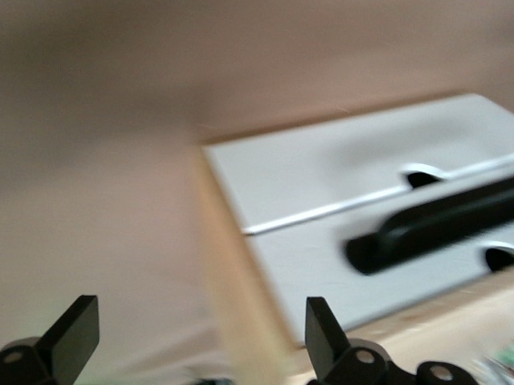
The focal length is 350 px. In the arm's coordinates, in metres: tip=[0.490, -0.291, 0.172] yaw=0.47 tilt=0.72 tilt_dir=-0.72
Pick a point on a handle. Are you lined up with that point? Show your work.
Handle: pixel (432, 230)
Spot straight below the gripper: (144, 106)
Gap right in the picture ≈ 0.163 m
Gap up in the picture ≈ -0.035 m
Picture right, in the arm's axes = (cos(yaw), sin(yaw)) = (cos(0.47), sin(0.47)) = (0.892, 0.453)
Picture up, in the arm's axes = (-sin(yaw), cos(yaw)) = (-0.453, 0.892)
Move = gap right * picture right + gap up * picture up = 0.163 * (0.892, 0.453) + (-0.035) * (-0.453, 0.892) = (0.161, 0.043) m
New position = tip + move = (0.490, -0.291) + (0.161, 0.043) = (0.651, -0.248) m
Distance to move = sqrt(0.161^2 + 0.043^2) = 0.167 m
Lined up (within 0.02 m)? 0.167 >= 0.02, so no
